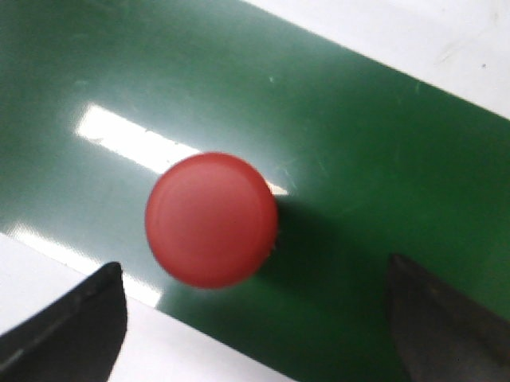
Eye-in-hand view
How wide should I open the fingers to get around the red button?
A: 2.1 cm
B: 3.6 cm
B
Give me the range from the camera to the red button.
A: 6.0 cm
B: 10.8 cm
B
